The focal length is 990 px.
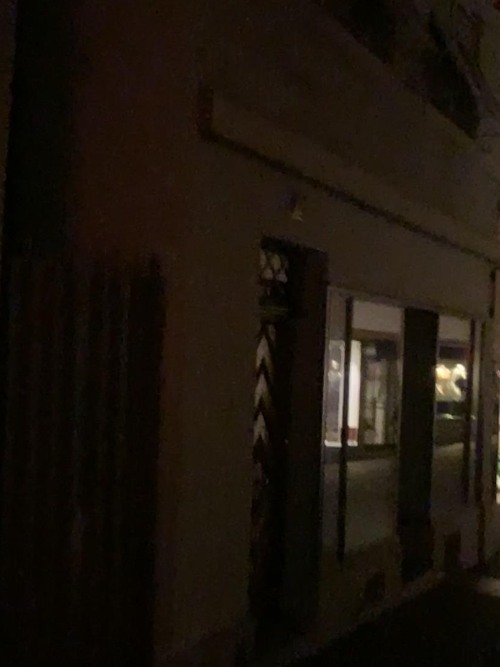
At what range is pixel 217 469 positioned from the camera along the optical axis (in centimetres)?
491

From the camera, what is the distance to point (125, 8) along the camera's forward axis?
4.74 metres

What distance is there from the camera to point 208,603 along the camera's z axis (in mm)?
4871

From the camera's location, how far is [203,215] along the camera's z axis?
15.5 feet

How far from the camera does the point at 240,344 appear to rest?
4.99m

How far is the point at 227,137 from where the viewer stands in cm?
477

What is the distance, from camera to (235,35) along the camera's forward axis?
479 centimetres

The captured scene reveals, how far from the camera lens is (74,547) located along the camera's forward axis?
13.4 ft

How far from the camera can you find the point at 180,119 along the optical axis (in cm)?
469
